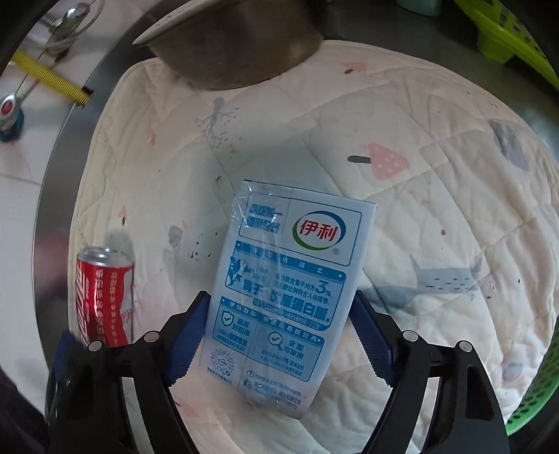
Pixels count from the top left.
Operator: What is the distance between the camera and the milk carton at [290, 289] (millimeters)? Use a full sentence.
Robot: The milk carton at [290, 289] sits 88 millimeters from the camera.
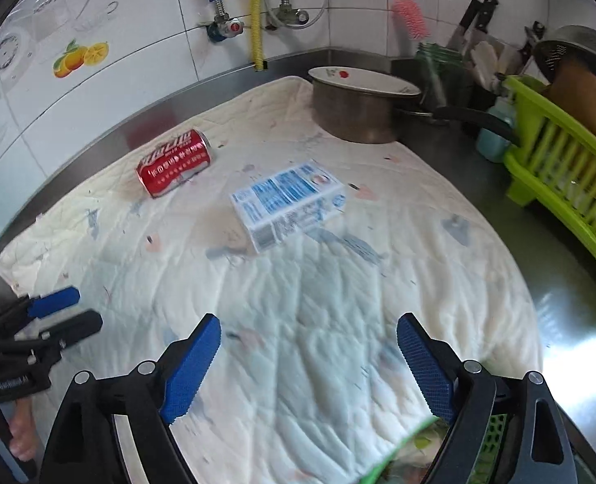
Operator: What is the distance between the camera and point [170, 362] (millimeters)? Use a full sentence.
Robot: Point [170, 362] sits 67 millimeters from the camera.
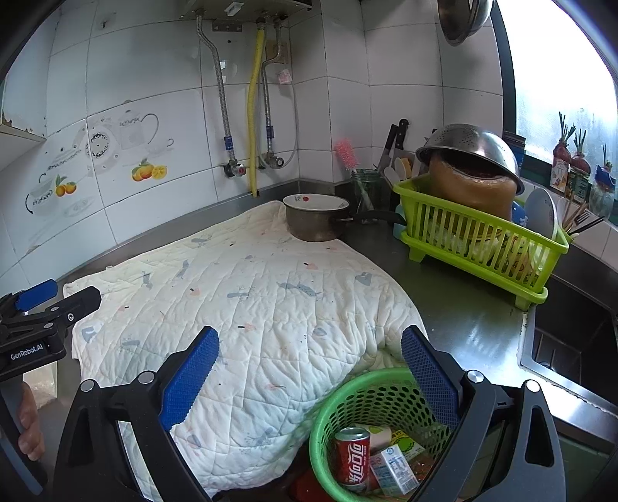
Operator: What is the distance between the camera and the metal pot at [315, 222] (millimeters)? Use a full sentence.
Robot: The metal pot at [315, 222] sits 611 millimeters from the camera.
